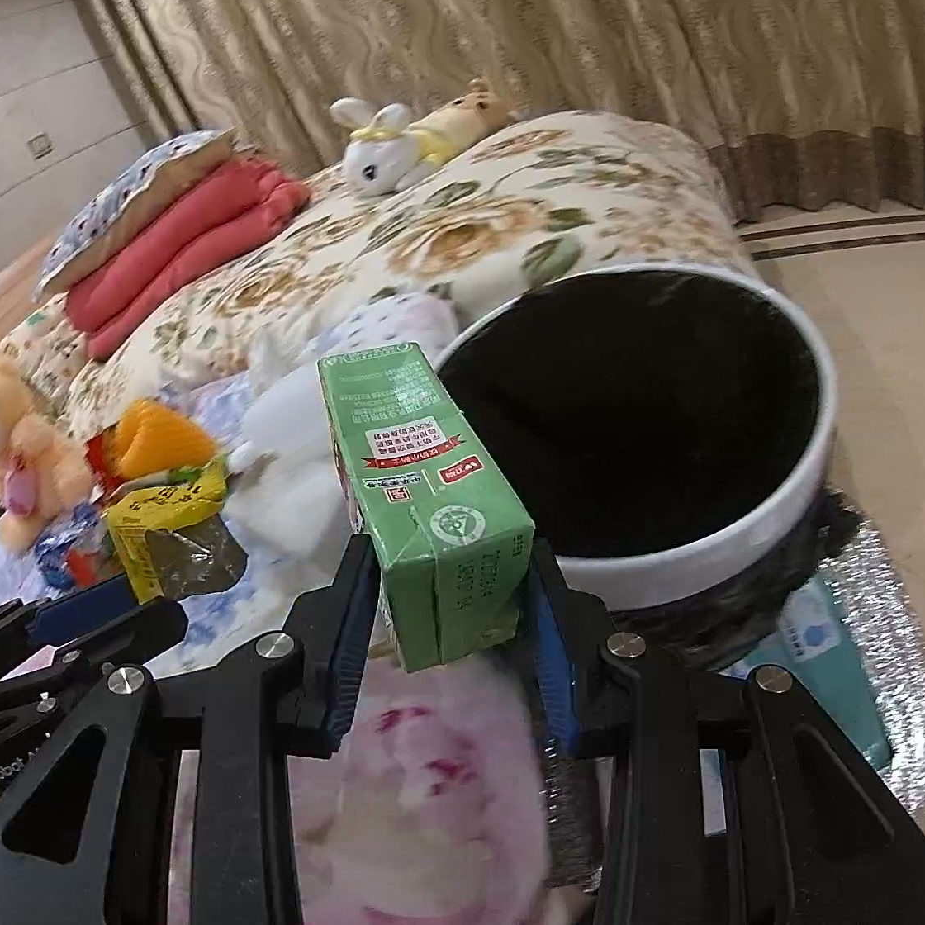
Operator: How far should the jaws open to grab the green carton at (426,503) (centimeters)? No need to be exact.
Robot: about 3 centimeters
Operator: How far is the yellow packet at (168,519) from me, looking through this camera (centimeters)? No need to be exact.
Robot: about 15 centimeters
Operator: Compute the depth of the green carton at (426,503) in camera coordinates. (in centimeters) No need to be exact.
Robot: about 10 centimeters
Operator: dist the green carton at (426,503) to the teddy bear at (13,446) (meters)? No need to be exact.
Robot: about 0.60 meters
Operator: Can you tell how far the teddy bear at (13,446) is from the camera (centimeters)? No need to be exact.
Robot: about 43 centimeters
